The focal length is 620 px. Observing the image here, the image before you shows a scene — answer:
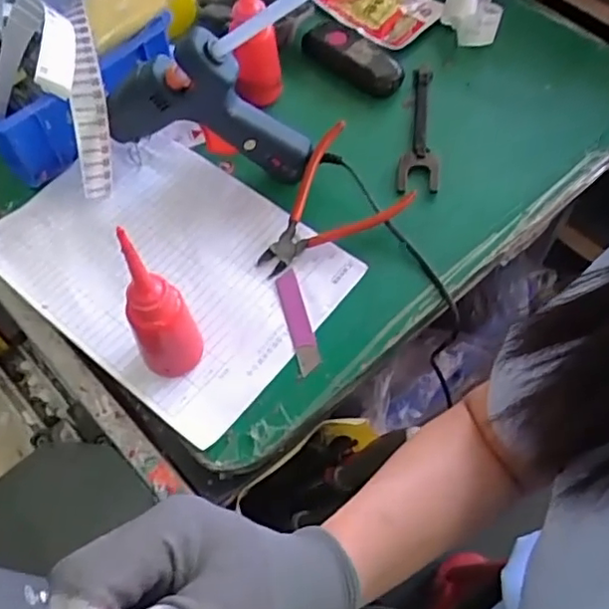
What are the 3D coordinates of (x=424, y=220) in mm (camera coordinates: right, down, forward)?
(109, -76, 568)

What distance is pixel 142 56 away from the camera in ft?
1.92

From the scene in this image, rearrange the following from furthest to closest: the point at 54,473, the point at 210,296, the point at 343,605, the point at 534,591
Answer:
the point at 210,296 > the point at 54,473 > the point at 534,591 > the point at 343,605

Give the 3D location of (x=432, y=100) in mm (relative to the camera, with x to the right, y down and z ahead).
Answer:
(128, -204, 624)

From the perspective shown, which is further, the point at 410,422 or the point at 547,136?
the point at 410,422

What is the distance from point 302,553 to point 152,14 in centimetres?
51.4

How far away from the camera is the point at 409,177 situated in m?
0.58

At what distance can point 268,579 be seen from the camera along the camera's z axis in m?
0.25

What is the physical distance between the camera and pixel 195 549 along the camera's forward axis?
0.24m

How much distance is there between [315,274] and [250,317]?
0.07 m

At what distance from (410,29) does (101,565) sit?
62.1 cm

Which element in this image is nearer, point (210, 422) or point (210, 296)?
point (210, 422)

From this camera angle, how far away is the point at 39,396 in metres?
0.59

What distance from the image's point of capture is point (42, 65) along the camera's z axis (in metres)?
0.53

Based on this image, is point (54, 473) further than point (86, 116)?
No

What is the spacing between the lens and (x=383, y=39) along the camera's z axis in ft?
2.20

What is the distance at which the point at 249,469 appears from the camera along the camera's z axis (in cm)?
48.1

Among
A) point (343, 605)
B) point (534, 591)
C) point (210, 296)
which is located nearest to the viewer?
point (343, 605)

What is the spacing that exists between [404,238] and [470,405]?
17.4cm

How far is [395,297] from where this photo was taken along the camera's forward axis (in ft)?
1.75

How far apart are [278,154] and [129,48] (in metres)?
0.17

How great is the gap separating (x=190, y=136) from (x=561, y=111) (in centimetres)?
36.9

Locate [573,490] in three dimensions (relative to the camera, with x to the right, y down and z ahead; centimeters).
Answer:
(12.5, 8.6, 29.0)
